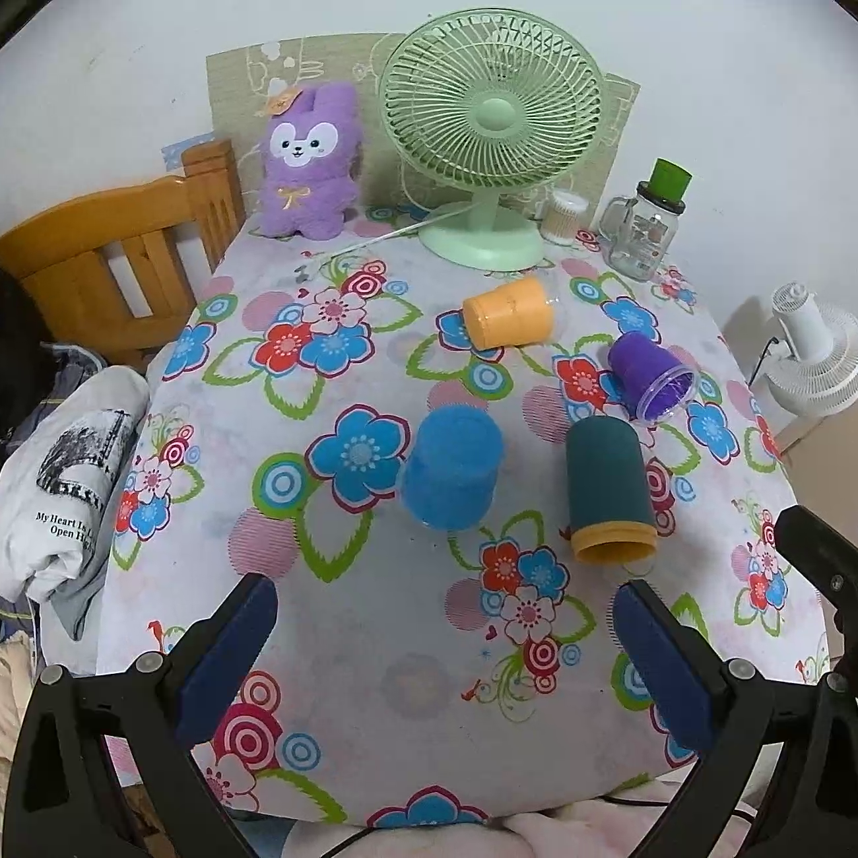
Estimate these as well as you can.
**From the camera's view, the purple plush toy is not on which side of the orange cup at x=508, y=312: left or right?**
right

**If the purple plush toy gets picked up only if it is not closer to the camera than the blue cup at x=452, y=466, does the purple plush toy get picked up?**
yes

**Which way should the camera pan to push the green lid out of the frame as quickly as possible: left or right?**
left

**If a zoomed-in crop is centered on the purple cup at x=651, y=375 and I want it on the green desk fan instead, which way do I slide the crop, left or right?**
left

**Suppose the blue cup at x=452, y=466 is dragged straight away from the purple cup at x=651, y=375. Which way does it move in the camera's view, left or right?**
left

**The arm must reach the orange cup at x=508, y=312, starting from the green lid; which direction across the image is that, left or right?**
left

